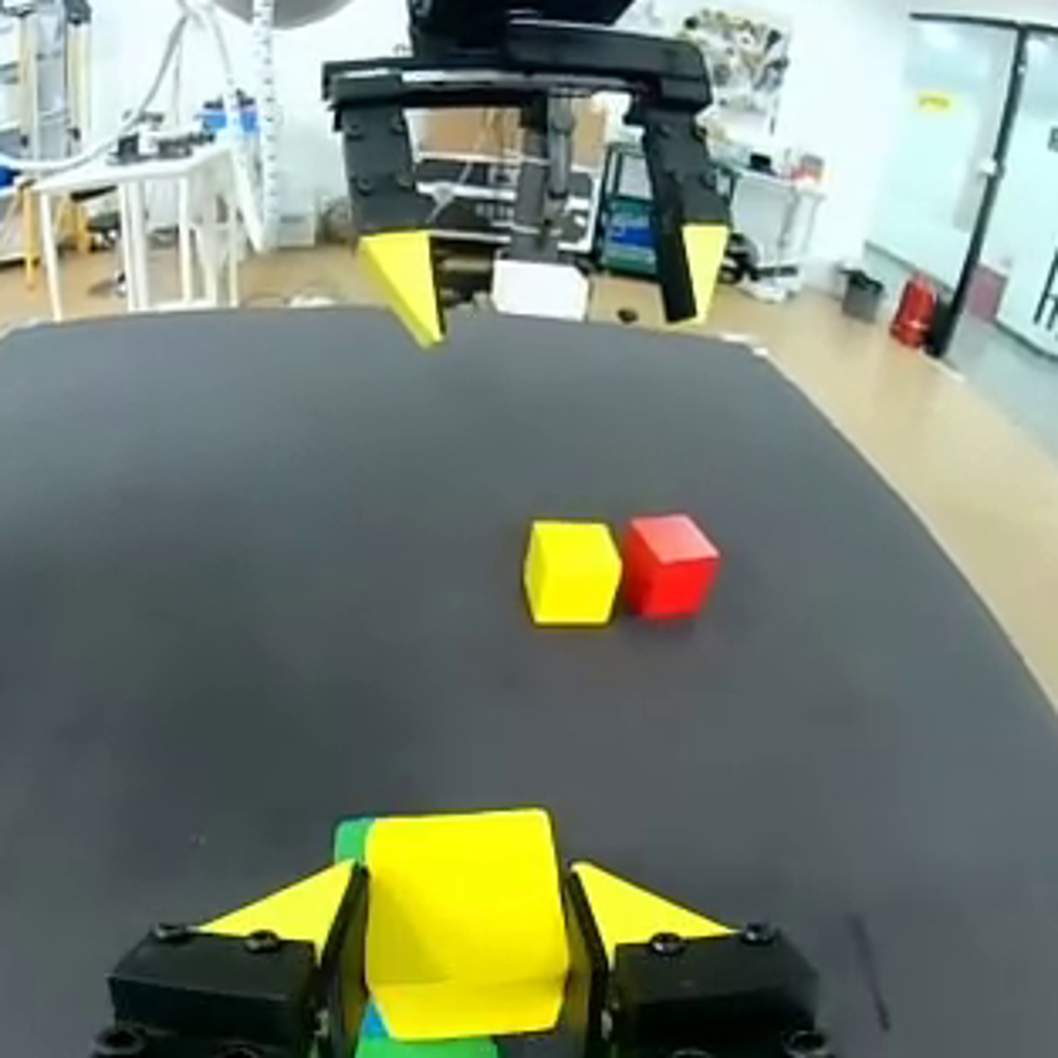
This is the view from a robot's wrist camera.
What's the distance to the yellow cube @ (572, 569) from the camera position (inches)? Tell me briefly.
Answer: Roughly 10.8 in.
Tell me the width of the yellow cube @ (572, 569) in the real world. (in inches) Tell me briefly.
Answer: Close to 1.5 in.
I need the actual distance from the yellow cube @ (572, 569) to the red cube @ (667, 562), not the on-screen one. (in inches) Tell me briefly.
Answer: That's roughly 1.6 in.
